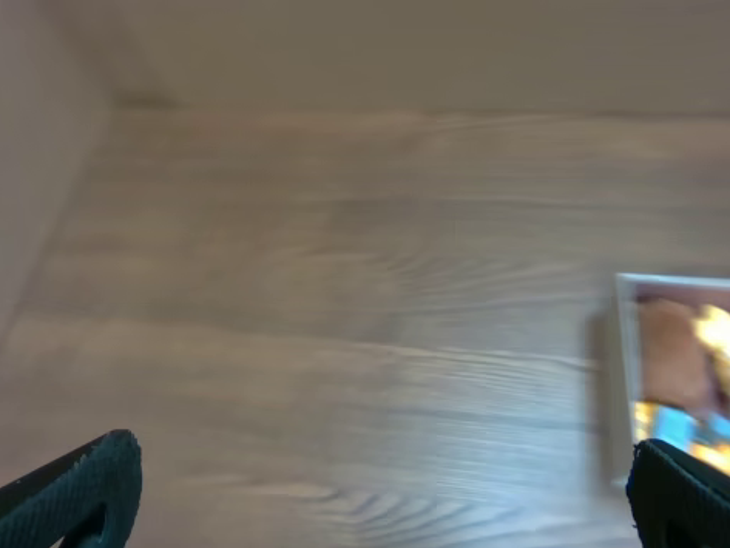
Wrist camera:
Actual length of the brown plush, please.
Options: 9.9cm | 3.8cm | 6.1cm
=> 9.9cm
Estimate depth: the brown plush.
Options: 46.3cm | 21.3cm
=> 46.3cm
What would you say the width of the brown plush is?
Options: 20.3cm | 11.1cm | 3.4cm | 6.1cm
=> 6.1cm
